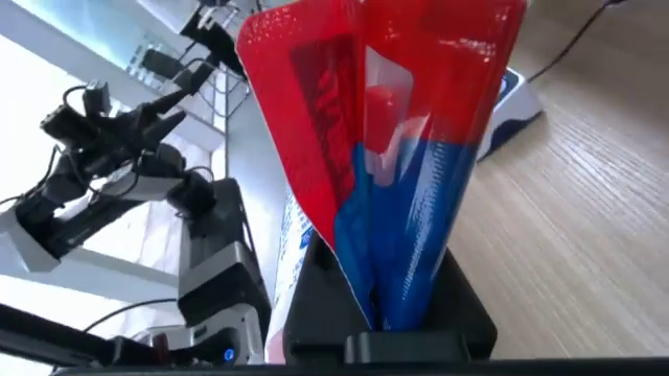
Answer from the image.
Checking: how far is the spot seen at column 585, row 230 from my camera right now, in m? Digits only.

0.348

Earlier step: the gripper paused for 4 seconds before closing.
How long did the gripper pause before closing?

4 seconds

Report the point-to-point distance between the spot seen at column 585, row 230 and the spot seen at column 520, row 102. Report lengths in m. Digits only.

0.162

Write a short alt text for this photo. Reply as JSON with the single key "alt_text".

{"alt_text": "Wrist-camera view of a gripper holding a shiny package above a wood-grain surface, with robotic equipment at left"}

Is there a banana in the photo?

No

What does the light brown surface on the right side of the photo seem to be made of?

Wood or wood-look laminate

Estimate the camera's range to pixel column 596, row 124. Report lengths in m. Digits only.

0.389

